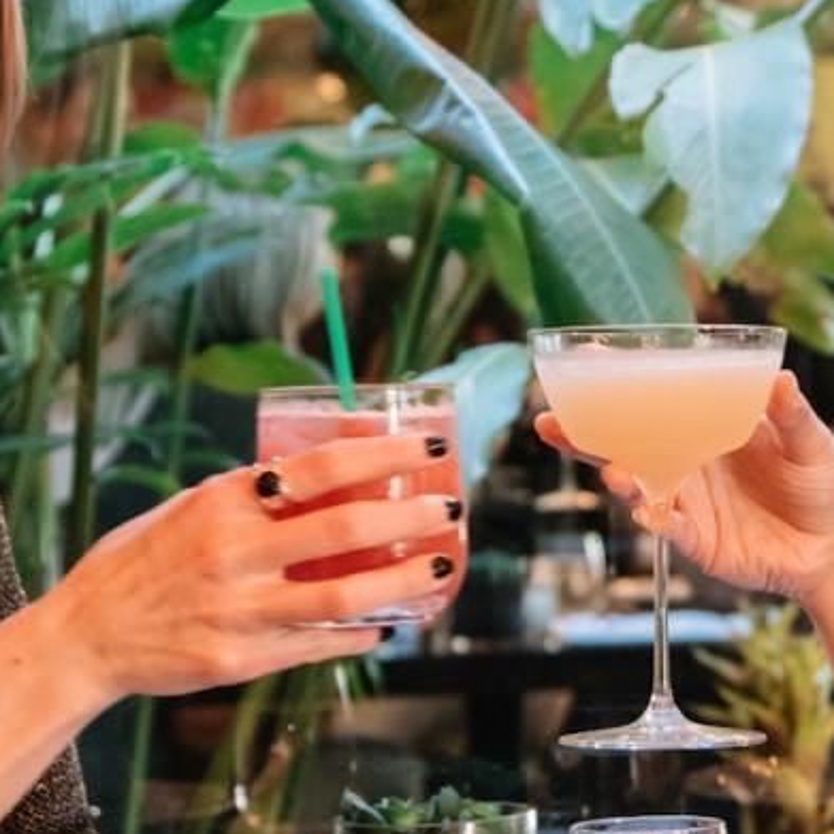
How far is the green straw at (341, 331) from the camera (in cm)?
152.1
